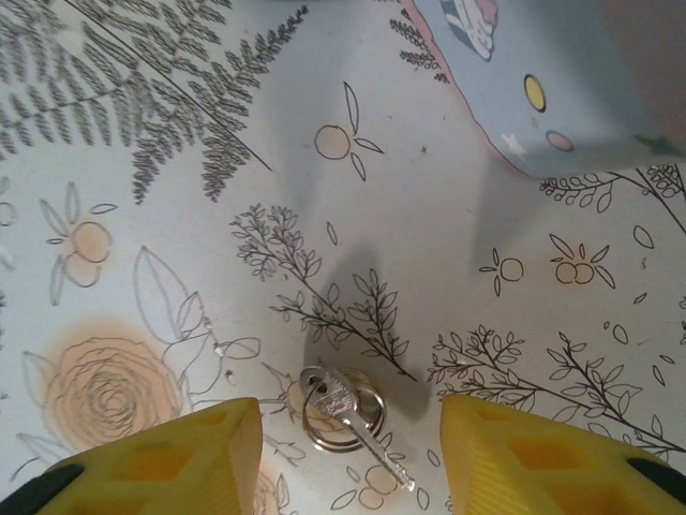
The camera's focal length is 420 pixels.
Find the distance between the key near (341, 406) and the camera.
10.8 centimetres

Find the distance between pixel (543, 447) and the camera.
7.2 centimetres

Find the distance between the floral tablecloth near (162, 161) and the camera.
10.2 centimetres

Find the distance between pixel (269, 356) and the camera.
10.7 centimetres

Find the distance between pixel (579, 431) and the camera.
7.1 centimetres

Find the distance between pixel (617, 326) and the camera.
10.0 centimetres

